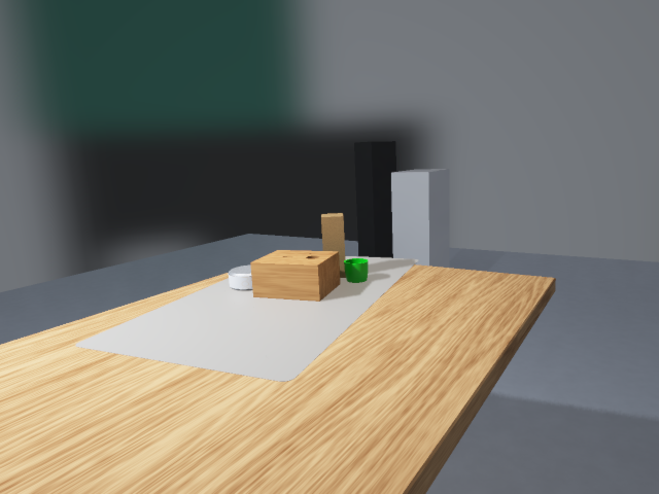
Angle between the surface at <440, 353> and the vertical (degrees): 90 degrees
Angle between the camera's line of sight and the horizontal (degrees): 11 degrees
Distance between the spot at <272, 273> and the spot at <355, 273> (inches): 7 inches
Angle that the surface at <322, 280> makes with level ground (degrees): 90 degrees
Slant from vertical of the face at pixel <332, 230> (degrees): 0 degrees
